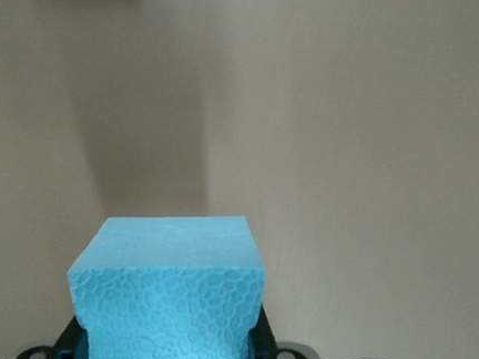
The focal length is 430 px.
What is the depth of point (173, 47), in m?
0.247
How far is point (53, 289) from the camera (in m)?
0.275
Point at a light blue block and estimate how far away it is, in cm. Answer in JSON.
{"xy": [167, 289], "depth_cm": 13.1}
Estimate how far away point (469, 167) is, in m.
0.257
